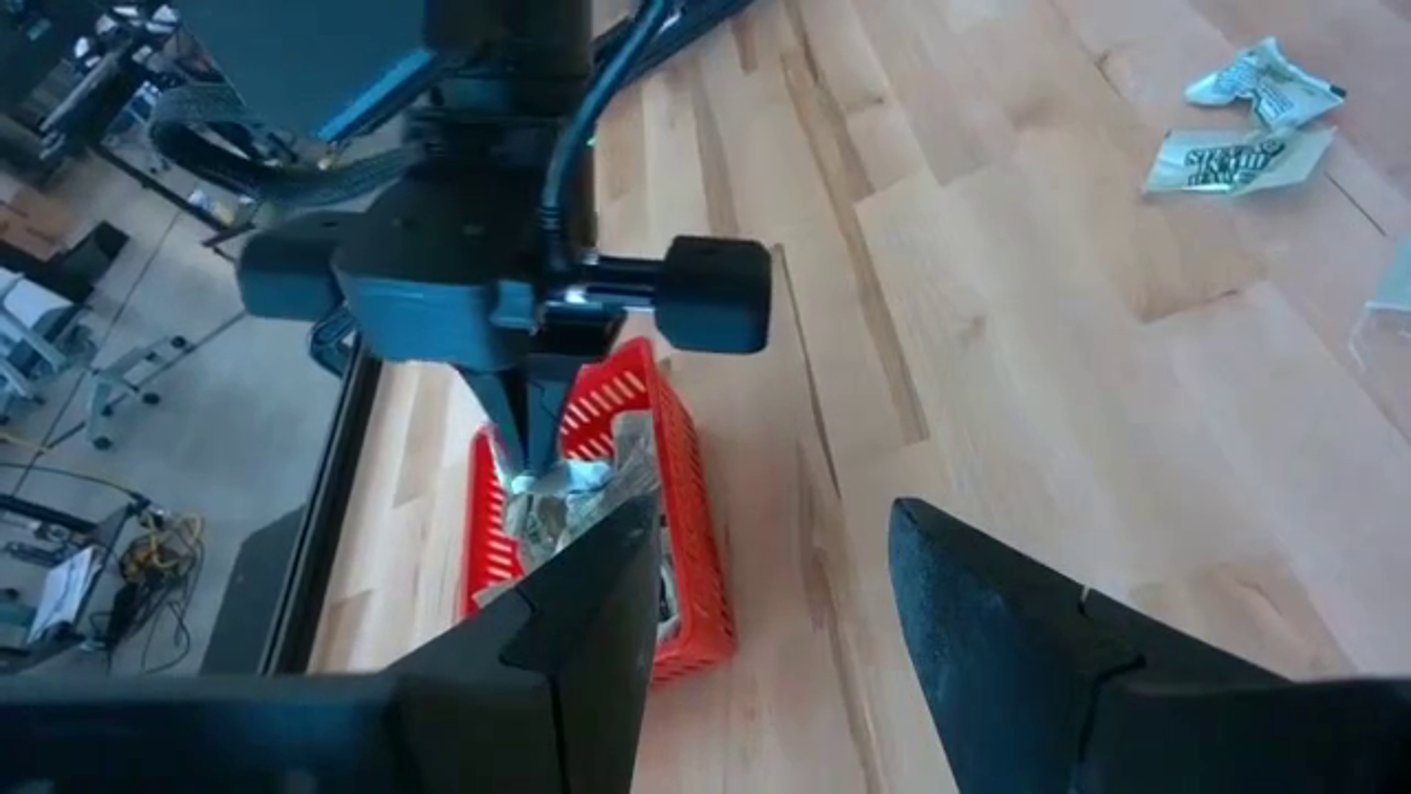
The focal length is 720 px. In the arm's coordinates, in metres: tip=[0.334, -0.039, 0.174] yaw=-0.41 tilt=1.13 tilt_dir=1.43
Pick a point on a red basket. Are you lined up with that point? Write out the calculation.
Red basket: at (620, 387)
Going straight down, the gripper lands at: (1010, 771)
Offset right in the picture ≈ -0.129 m
Offset up in the picture ≈ 0.176 m
Picture right, in the arm's axes = (cos(yaw), sin(yaw)) = (cos(-0.41), sin(-0.41)) = (0.917, -0.399)
Picture up, in the arm's axes = (-sin(yaw), cos(yaw)) = (0.399, 0.917)
Move = offset right × picture right + offset up × picture up = -0.129 × (0.917, -0.399) + 0.176 × (0.399, 0.917) = (-0.048, 0.213) m
Target = tip + move = (0.334, -0.039) + (-0.048, 0.213) = (0.286, 0.174) m
Length of the move = √((-0.048)² + 0.213²) = 0.218 m
Lined up (within 0.02 m)? 0.218 ≥ 0.02, so no
